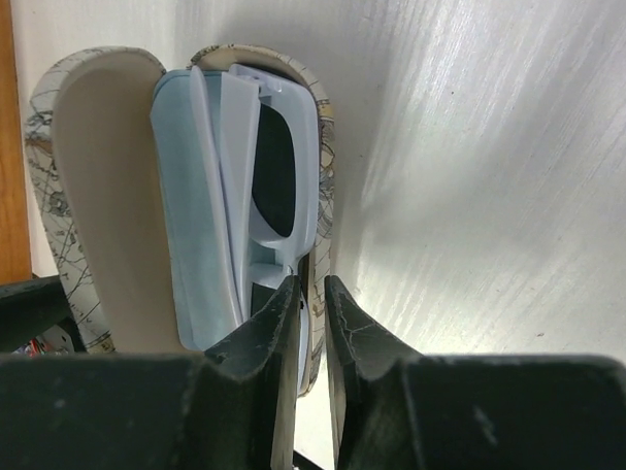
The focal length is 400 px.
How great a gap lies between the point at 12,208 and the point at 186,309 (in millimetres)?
191

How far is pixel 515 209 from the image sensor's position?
0.122 meters

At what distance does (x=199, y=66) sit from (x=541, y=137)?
0.338ft

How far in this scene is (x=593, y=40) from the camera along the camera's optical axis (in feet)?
0.311

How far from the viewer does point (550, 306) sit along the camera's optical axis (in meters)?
0.130

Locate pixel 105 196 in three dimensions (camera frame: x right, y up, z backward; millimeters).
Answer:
(-61, 11, -119)

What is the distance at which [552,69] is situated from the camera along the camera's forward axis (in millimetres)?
101

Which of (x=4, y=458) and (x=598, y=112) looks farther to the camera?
(x=598, y=112)

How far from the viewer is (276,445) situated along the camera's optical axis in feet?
0.223

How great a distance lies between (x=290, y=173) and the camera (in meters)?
0.135

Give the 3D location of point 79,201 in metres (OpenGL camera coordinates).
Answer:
(-0.063, 0.009, -0.109)

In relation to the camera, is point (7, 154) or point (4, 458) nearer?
point (4, 458)

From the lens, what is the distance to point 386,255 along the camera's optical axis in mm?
153

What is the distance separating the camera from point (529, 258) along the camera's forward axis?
127 mm

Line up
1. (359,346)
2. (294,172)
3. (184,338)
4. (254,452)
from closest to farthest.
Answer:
(254,452)
(359,346)
(294,172)
(184,338)

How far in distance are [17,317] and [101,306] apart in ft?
0.110

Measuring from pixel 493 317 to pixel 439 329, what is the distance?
0.071 feet

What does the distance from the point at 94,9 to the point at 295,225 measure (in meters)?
0.127

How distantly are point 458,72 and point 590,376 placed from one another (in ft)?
0.325

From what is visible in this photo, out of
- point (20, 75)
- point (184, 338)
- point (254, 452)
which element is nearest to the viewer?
point (254, 452)

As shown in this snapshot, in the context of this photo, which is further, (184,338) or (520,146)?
(184,338)

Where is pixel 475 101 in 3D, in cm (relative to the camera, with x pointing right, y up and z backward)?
(4.6, 3.8, -11.3)

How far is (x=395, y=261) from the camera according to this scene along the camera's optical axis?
0.153 m
